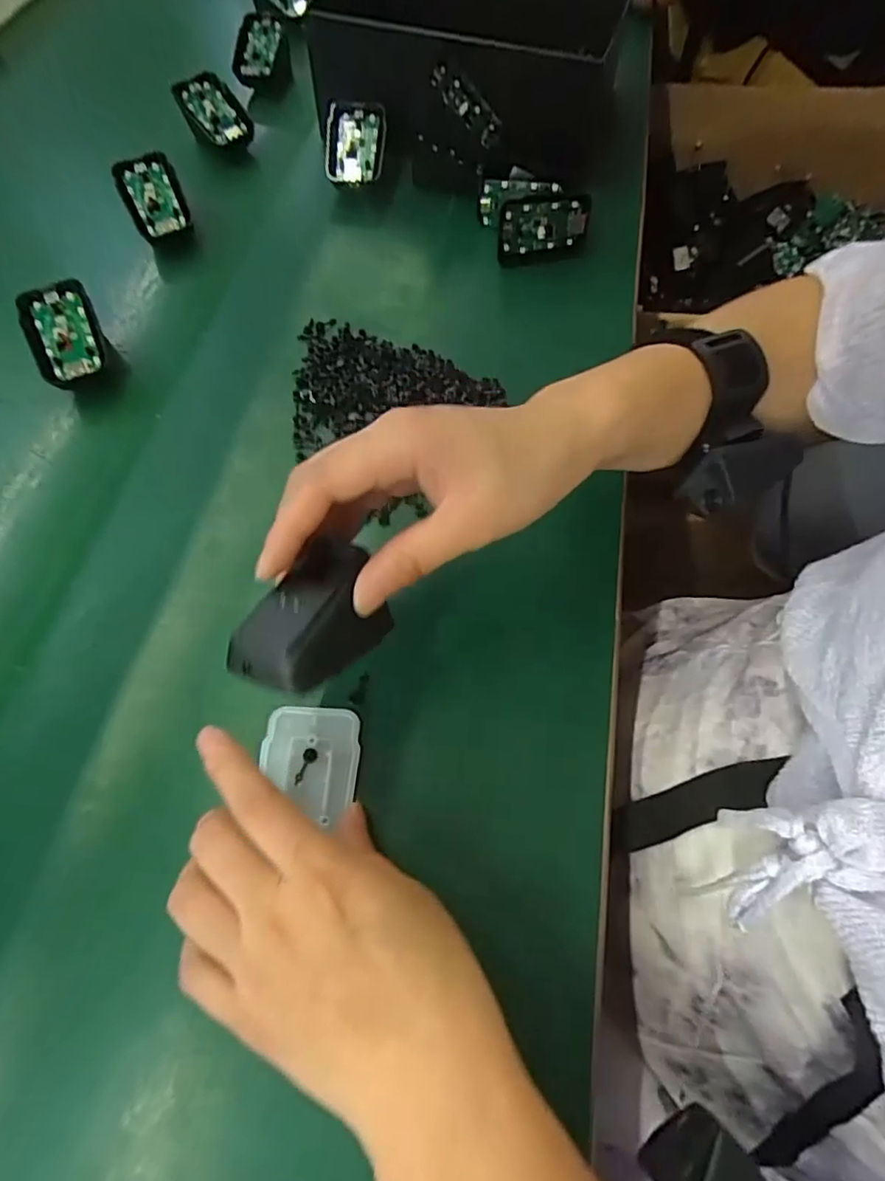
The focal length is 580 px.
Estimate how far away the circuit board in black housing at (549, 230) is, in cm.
44.5
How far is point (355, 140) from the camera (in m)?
0.47
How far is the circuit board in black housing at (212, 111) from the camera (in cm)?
51.2
